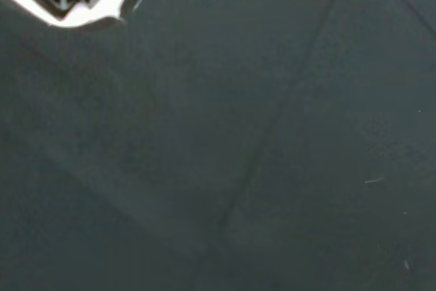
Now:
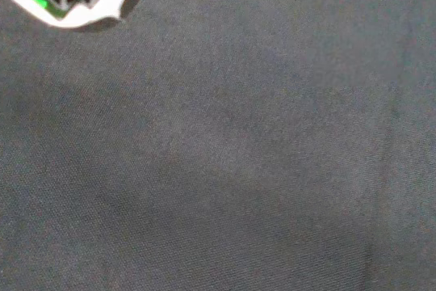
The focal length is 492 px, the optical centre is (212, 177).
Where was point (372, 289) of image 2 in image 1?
[232, 221]
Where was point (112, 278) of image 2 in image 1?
[120, 186]
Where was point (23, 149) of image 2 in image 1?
[88, 112]
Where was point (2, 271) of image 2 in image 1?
[72, 170]
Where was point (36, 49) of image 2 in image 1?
[100, 58]
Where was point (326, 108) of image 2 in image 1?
[236, 128]
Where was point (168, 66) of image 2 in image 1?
[164, 84]
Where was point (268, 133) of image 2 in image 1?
[205, 134]
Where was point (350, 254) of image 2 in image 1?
[227, 203]
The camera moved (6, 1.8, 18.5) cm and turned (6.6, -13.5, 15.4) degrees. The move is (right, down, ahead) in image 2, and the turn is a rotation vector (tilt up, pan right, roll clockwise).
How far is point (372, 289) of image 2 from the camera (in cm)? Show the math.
Match in image 1: (232, 221)
Lens distortion: small
Corrected for the turn = (232, 221) rotated by (-6.6, 13.5, -15.4) degrees = (371, 258)
Shift in y = 258 - 289 = -31 px
Pixels from centre = 258 - 177 = 81 px
Depth = (focal length × move down - pixels from centre × move ahead) / shift = (492 × 1.8 - 81 × 18.5) / (-31) = (885.6 - 1498.5) / (-31) = -612.9 / (-31) = 19.8 cm
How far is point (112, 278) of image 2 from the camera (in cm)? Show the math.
Match in image 1: (120, 186)
Lens distortion: small
Corrected for the turn = (120, 186) rotated by (-6.6, 13.5, -15.4) degrees = (249, 251)
Shift in x = 249 - 112 = 137 px
Pixels from centre = 249 - 212 = 37 px
Depth = (focal length × move right - pixels from centre × move ahead) / shift = (492 × 6 - 37 × 18.5) / 137 = (2952 - 684.5) / 137 = 2267.5 / 137 = 16.6 cm
